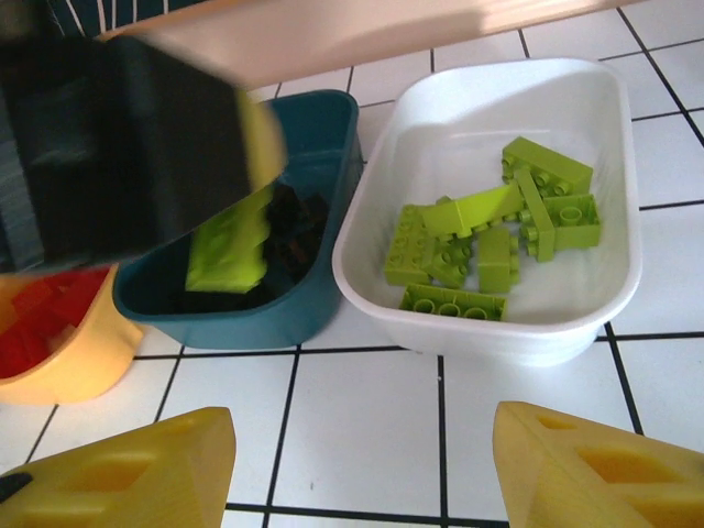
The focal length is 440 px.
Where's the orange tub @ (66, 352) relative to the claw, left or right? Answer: Relative to my fingers, the orange tub @ (66, 352) is on my left.
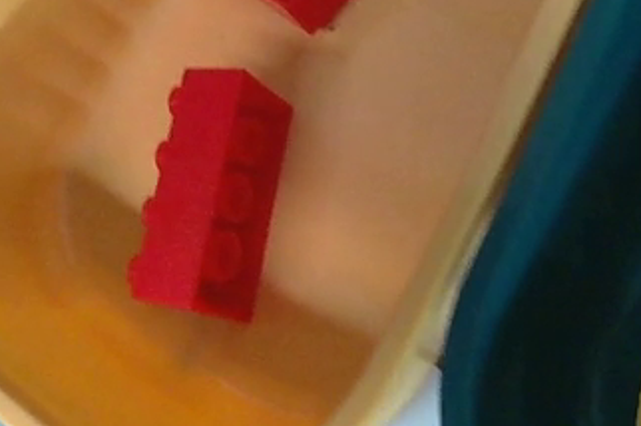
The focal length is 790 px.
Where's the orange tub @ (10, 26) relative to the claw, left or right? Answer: Relative to my fingers, the orange tub @ (10, 26) is on my left.
